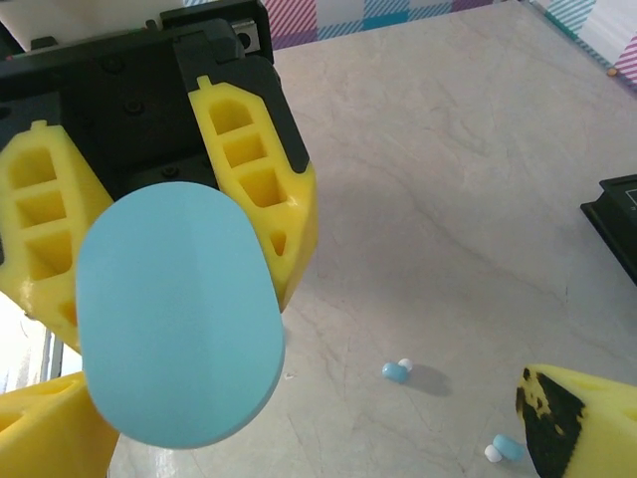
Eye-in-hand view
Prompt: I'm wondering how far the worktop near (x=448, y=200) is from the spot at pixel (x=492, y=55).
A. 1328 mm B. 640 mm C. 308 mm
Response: C

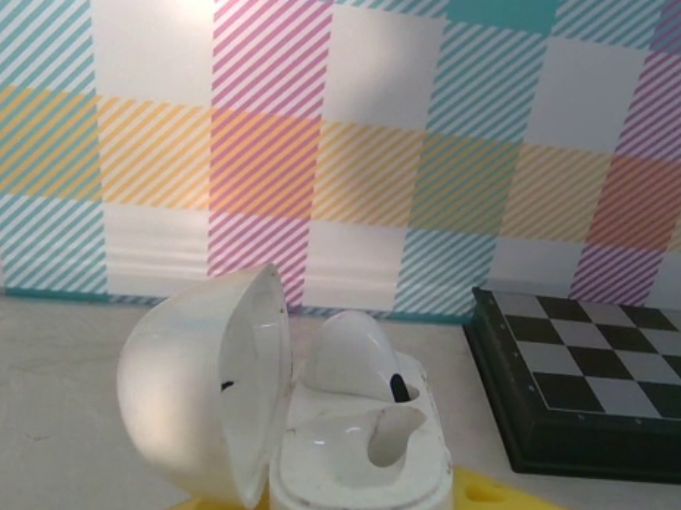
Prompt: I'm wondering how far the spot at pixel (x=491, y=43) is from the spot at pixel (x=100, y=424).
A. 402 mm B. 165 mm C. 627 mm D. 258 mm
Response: A

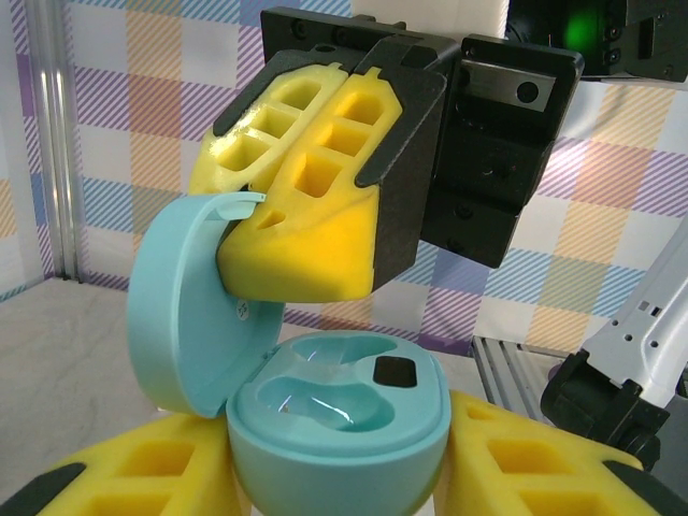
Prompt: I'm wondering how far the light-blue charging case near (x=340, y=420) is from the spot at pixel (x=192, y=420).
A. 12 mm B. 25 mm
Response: B

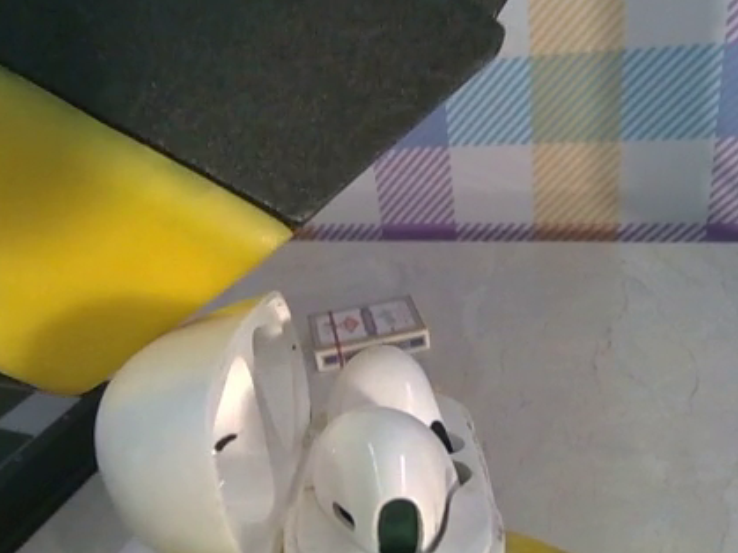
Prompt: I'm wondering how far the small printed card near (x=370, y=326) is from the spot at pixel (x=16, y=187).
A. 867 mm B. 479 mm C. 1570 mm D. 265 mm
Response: B

